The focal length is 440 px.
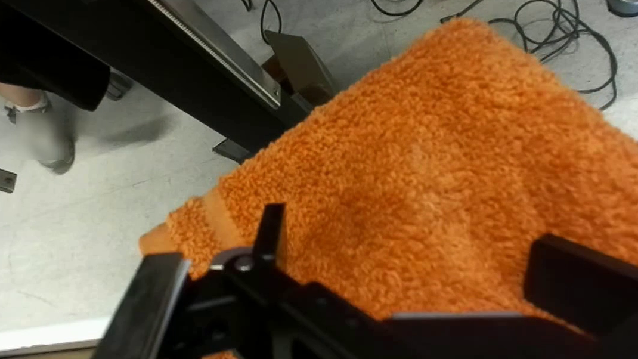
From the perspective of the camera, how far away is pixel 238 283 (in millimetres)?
106

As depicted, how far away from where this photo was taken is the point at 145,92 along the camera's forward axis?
1145 millimetres

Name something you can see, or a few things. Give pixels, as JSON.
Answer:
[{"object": "orange towel", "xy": [460, 181]}]

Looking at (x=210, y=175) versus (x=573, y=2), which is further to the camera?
(x=210, y=175)

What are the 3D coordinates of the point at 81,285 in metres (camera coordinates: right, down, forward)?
(-0.546, 0.245, 1.037)

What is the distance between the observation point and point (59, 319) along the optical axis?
1.035 m

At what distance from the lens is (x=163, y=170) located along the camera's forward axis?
1.034m

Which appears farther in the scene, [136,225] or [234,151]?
[136,225]

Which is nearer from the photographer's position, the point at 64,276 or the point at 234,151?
the point at 234,151

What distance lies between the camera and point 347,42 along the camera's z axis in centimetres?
91.4

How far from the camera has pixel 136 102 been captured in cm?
114.8

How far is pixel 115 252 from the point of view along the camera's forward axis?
1021 mm

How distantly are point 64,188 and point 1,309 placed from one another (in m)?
0.331

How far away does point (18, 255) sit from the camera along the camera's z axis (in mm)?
1167

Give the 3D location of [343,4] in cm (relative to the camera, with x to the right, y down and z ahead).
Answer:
(5.3, -38.3, 94.6)

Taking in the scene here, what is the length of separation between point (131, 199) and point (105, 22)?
2.613ft

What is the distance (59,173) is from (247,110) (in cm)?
94.5

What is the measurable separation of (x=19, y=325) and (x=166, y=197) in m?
0.489
